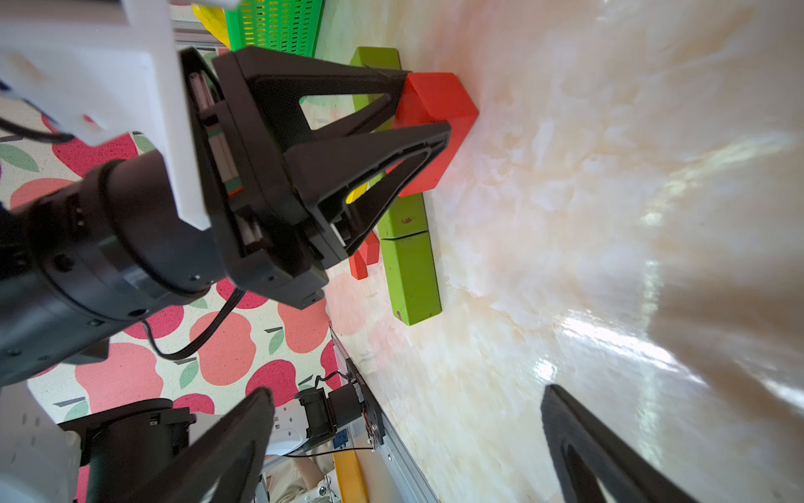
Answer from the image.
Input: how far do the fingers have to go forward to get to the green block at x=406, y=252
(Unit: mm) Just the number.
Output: 117
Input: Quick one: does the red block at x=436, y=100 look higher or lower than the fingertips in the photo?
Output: higher
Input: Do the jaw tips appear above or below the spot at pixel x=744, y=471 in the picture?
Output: above
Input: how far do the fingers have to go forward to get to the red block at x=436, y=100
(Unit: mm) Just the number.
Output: 89
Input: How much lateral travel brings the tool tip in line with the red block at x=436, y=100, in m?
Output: right 0.015
